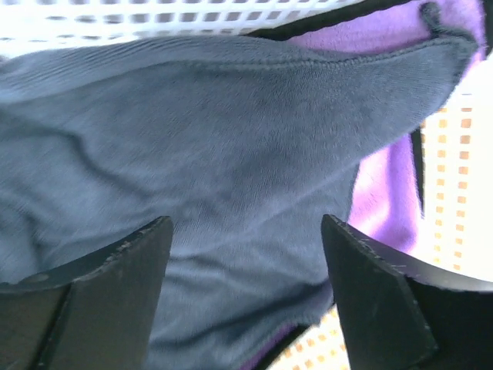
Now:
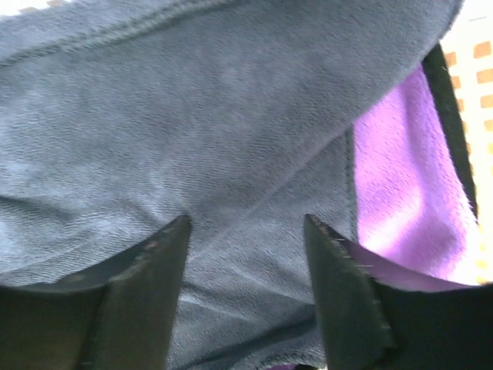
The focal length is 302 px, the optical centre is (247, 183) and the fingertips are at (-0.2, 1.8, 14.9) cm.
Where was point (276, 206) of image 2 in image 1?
[298, 206]
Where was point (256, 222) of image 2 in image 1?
[278, 217]
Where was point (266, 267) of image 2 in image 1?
[277, 251]
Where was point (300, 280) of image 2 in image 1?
[302, 263]
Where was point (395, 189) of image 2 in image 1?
[374, 201]
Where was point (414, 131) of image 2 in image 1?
[394, 164]
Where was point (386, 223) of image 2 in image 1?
[365, 223]
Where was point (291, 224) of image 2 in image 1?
[304, 220]
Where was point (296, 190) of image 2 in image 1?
[315, 194]
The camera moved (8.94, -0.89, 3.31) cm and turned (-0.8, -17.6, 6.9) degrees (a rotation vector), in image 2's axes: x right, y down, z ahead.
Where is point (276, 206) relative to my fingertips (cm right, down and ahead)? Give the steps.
Same point in image 1: (298, 206)
Lens distortion: small
Corrected for the turn = (298, 206) rotated by (0.8, 17.6, -6.9) degrees = (404, 191)
Parallax in x = 404 − 276 = 128 px
Pixels from centre = 404 − 247 = 157 px
Depth = (focal length × move right − pixels from centre × move ahead) / parallax = (302 × 8.94 − 157 × 3.31) / 128 = (2699.88 − 519.67) / 128 = 2180.21 / 128 = 17.0 cm
Right of the camera = (x − centre x) × depth / focal length = (276 − 247) × 17.0 / 302 = 1.6 cm
Down from the camera = (y − centre y) × depth / focal length = (206 − 183) × 17.0 / 302 = 1.3 cm
From the fingertips = (right, down, depth) − fingertips = (1.6, 1.3, 17.0) − (-0.2, 1.8, 14.9) = (1.8, -0.5, 2.1) cm
Between the fingers? no
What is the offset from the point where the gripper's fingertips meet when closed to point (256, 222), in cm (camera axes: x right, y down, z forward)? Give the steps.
Same point in image 1: (278, 217)
Lens distortion: small
Corrected for the turn = (278, 217) rotated by (0.8, 17.6, -6.9) degrees = (382, 205)
Parallax in x = 382 − 256 = 126 px
Pixels from centre = 382 − 247 = 135 px
Depth = (focal length × move right − pixels from centre × move ahead) / parallax = (302 × 8.94 − 135 × 3.31) / 126 = (2699.88 − 446.85) / 126 = 2253.03 / 126 = 17.9 cm
Right of the camera = (x − centre x) × depth / focal length = (256 − 247) × 17.9 / 302 = 0.5 cm
Down from the camera = (y − centre y) × depth / focal length = (222 − 183) × 17.9 / 302 = 2.3 cm
From the fingertips = (right, down, depth) − fingertips = (0.5, 2.3, 17.9) − (-0.2, 1.8, 14.9) = (0.7, 0.5, 3.0) cm
Between the fingers? no
